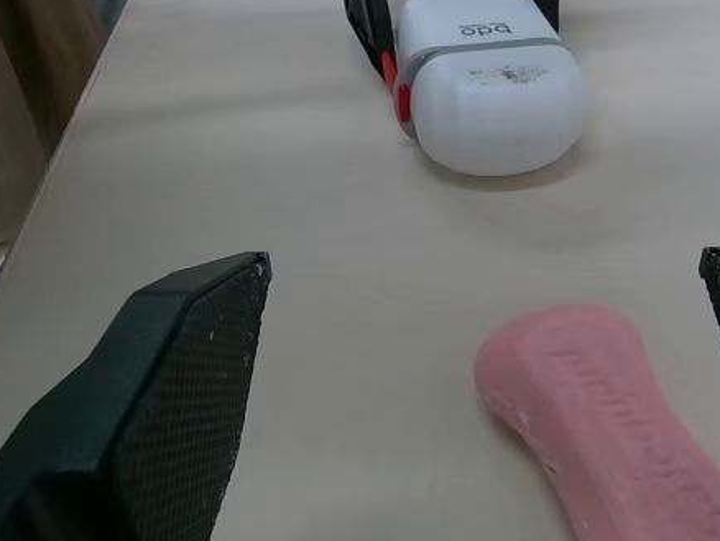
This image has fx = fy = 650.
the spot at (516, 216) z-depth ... 8.7 inches.
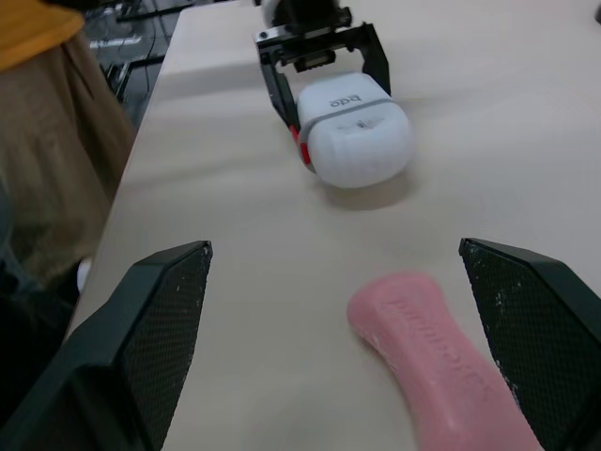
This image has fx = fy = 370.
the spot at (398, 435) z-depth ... 5.9 inches.
